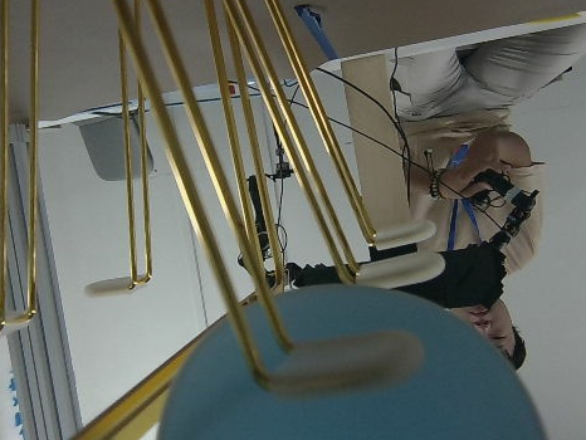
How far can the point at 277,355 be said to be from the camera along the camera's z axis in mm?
125

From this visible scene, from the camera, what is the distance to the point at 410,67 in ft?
4.44

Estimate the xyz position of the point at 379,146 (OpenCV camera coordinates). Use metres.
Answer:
(0.180, -0.154, 1.210)

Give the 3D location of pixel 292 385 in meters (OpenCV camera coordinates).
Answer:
(0.000, 0.031, 0.111)

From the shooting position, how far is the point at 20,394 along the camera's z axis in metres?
0.71

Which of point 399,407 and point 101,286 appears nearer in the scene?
point 399,407

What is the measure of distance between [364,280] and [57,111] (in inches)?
22.90

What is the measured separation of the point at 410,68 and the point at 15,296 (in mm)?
1004

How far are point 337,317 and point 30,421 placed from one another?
686 millimetres

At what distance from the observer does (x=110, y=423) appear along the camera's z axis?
13.2 cm

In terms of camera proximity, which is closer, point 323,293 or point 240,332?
point 240,332

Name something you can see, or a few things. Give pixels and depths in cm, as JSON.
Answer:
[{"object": "cup", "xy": [400, 439], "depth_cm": 13.6}, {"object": "capped peg", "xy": [341, 362], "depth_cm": 11.5}]

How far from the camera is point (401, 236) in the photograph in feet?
0.78

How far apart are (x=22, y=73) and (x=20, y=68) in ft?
0.06

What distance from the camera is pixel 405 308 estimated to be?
0.15 m

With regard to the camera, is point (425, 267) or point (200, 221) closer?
point (200, 221)

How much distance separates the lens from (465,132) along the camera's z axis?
5.144ft

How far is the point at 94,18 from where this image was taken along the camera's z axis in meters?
0.36
